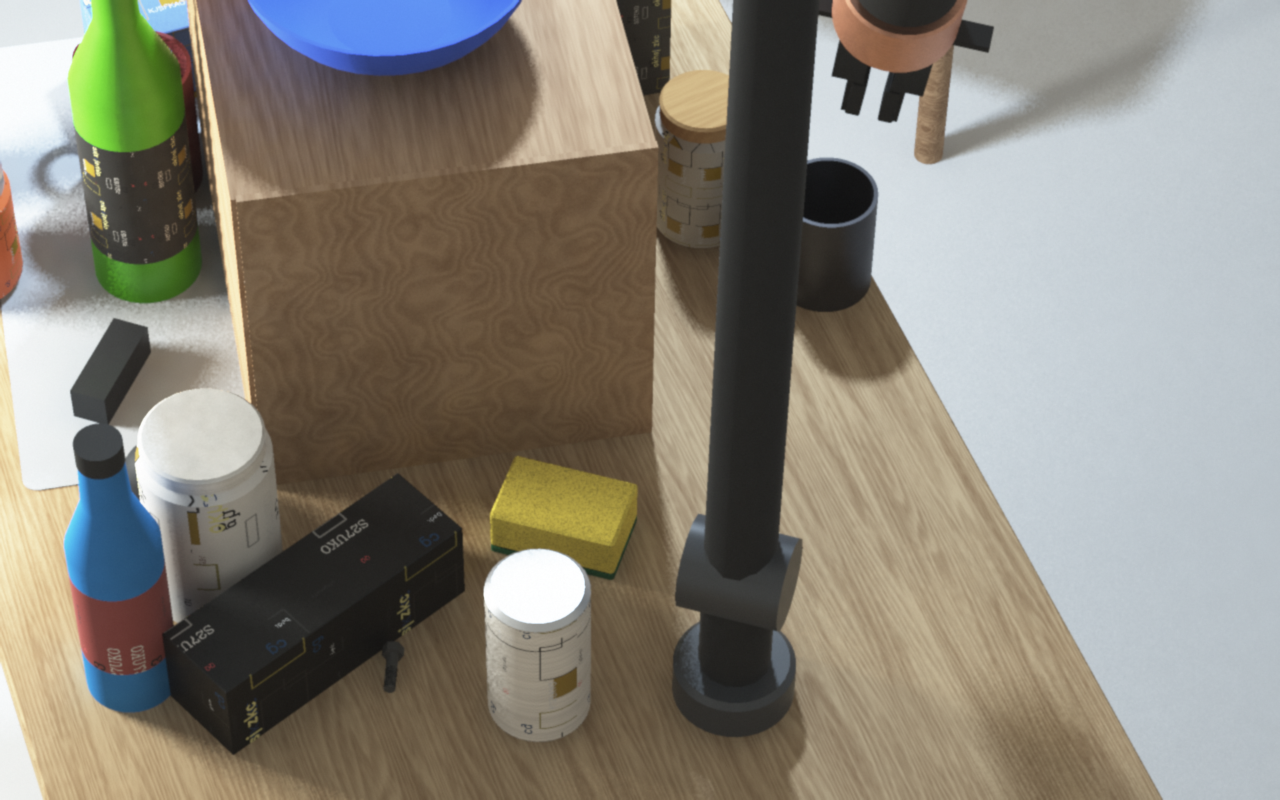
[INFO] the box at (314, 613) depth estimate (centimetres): 231
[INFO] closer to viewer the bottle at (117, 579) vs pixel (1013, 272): bottle at (117, 579)
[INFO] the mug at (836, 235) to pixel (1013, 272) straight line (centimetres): 94
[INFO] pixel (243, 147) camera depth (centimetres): 229
